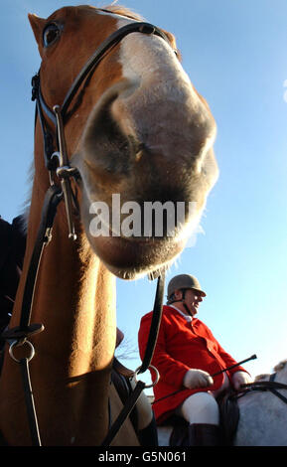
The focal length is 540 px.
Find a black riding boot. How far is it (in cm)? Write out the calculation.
Pixel: (204, 434)
Opposite edges: (189, 433), (220, 436)
Span in pixels = √((220 - 189)² + (436 - 433)²) = 31 px
Physical span ≈ 13.7 cm
Distance from the camera = focal length · physical span / span in pixels = 540 · 13.7 / 31 = 238.6 cm
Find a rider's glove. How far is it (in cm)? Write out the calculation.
Pixel: (197, 379)
Opposite edges: (184, 379), (213, 380)
Span in pixels = √((213 - 184)² + (380 - 379)²) = 29 px
Physical span ≈ 12.5 cm
Distance from the camera = focal length · physical span / span in pixels = 540 · 12.5 / 29 = 232.8 cm
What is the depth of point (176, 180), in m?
1.177
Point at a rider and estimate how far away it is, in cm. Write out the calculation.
Pixel: (190, 364)
Opposite edges: (174, 278), (202, 445)
Span in pixels = √((202 - 174)² + (445 - 278)²) = 169 px
Physical span ≈ 82.1 cm
Distance from the camera = focal length · physical span / span in pixels = 540 · 82.1 / 169 = 262.3 cm
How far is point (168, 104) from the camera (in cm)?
117.4
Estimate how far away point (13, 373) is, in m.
1.403
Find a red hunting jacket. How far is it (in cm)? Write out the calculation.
Pixel: (182, 358)
Opposite edges: (167, 417), (182, 315)
Span in pixels = √((182 - 167)² + (417 - 315)²) = 103 px
Physical span ≈ 50.9 cm
Distance from the camera = focal length · physical span / span in pixels = 540 · 50.9 / 103 = 266.9 cm
